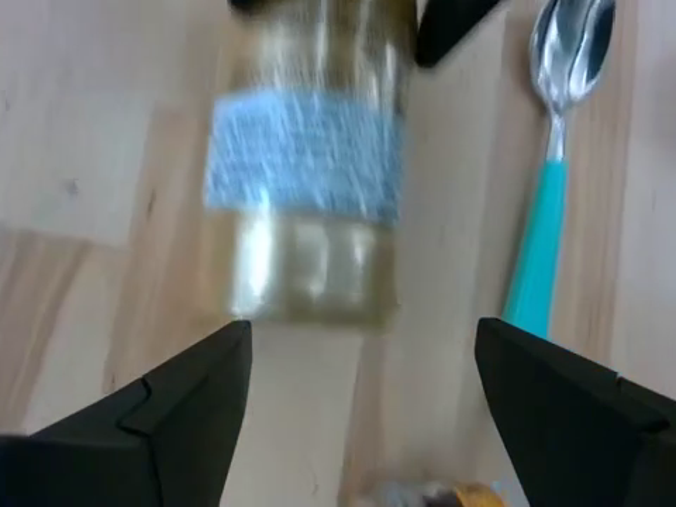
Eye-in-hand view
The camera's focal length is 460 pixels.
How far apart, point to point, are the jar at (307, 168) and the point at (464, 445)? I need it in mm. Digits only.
139

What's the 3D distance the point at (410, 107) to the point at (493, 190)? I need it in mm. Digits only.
50

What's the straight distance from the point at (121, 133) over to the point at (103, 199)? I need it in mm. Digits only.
23

